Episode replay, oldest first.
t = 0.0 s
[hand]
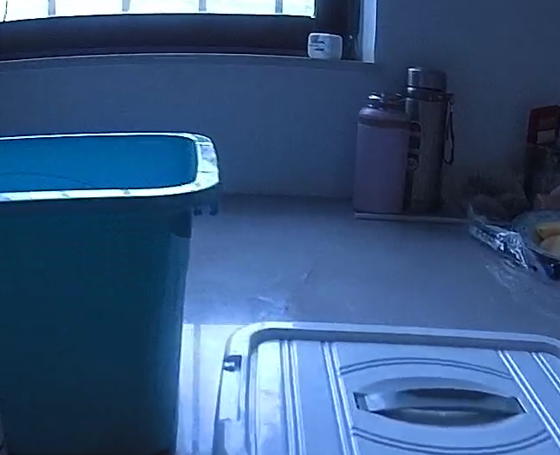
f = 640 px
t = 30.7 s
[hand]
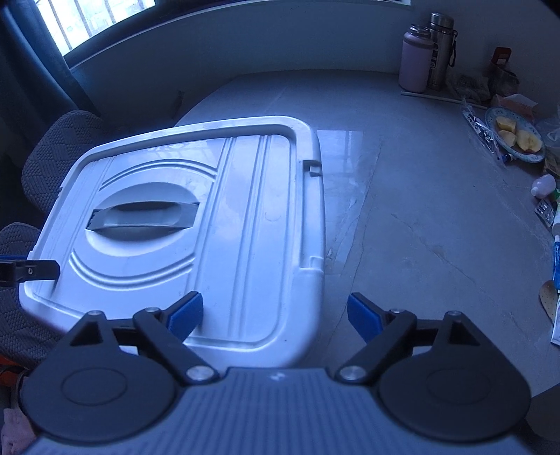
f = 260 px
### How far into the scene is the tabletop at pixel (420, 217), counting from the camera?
~35.2 centimeters

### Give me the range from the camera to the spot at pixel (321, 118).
~50.9 centimeters

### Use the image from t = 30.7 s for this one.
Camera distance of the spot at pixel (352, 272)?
~32.3 centimeters

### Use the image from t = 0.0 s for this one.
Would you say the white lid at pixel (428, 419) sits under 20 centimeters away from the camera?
No

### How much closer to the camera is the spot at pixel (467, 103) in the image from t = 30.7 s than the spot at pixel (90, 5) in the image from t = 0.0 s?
66.0 centimeters

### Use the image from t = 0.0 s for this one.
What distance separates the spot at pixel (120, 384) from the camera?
~34.5 centimeters

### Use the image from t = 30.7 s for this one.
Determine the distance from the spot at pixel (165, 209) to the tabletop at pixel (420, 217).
~34.2 centimeters

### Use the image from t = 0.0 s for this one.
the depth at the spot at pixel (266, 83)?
~103.9 centimeters

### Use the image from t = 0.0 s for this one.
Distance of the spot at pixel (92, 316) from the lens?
~32.5 centimeters

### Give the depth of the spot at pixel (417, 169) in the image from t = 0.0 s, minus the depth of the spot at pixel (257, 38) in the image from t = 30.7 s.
43.4 centimeters

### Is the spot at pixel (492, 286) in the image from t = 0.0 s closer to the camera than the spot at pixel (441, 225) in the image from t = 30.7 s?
No

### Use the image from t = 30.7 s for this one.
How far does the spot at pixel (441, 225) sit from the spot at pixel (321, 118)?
~32.6 centimeters

